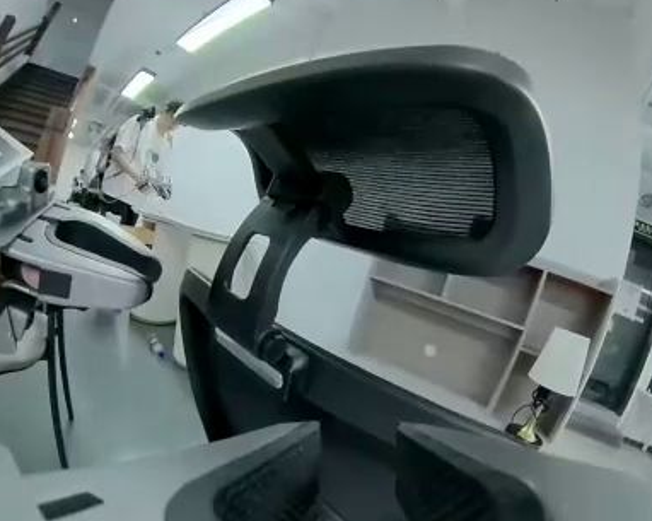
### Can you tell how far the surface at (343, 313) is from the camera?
about 121 cm

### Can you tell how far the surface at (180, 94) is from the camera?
about 312 cm

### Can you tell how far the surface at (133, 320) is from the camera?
about 164 cm

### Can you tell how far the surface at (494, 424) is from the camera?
about 65 cm

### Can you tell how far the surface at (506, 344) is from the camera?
about 78 cm

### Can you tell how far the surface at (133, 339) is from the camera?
about 141 cm

